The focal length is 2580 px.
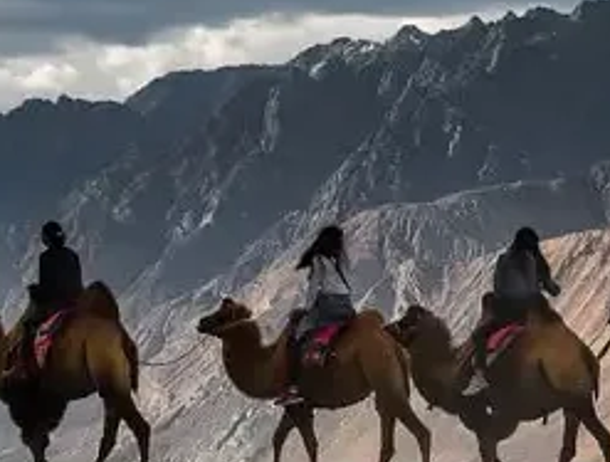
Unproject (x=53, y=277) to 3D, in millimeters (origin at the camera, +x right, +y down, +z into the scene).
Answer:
(-2822, 527, 28876)

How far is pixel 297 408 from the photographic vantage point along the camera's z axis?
3021 cm

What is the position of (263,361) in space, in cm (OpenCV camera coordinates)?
(-51, 158, 3119)

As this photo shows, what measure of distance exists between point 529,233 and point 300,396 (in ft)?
11.7

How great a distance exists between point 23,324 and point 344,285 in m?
3.72

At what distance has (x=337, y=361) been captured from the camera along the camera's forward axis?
97.7 feet

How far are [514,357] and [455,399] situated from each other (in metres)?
3.50

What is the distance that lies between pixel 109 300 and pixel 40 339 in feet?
3.00

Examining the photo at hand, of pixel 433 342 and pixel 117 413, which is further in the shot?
pixel 433 342

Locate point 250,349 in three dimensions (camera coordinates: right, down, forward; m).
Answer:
(-0.66, 1.44, 31.47)

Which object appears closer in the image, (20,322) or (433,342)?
(20,322)

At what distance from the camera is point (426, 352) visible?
34.5 metres

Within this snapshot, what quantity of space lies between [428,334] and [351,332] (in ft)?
16.5

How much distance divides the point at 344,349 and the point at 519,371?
6.60 feet

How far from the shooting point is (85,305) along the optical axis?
1143 inches

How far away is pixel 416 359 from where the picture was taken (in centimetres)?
3444

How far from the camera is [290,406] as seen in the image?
30.4 meters

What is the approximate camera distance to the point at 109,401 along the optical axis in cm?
2871

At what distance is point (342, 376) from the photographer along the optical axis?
29.7 m

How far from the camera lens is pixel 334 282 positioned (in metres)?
30.2
